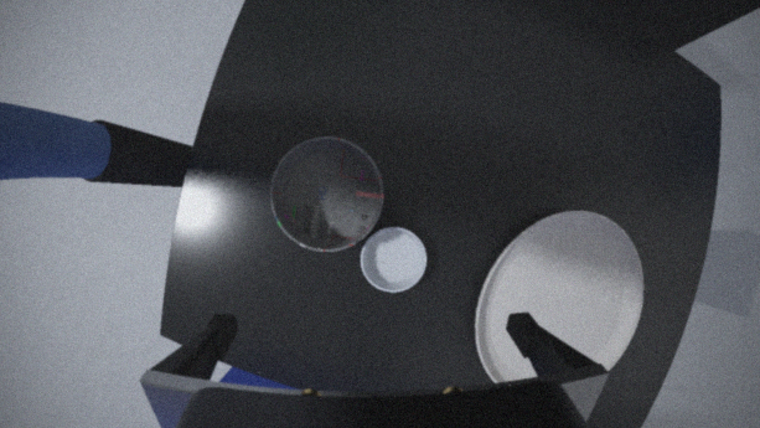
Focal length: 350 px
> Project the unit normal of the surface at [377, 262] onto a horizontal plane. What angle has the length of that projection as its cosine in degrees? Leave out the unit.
90
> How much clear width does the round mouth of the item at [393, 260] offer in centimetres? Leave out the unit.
7
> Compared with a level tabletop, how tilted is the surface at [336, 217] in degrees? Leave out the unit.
0
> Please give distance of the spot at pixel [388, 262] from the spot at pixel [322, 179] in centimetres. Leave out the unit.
12
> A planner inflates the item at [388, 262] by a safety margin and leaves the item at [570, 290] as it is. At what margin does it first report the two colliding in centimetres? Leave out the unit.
7
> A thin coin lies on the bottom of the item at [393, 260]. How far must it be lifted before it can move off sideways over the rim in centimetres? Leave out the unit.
2
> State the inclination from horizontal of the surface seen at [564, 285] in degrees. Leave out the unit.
0
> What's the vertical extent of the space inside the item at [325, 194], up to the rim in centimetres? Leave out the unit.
5
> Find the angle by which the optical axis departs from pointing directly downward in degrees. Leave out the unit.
2
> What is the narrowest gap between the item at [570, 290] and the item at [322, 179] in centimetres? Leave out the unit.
14
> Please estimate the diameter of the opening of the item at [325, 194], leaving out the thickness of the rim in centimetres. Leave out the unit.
11
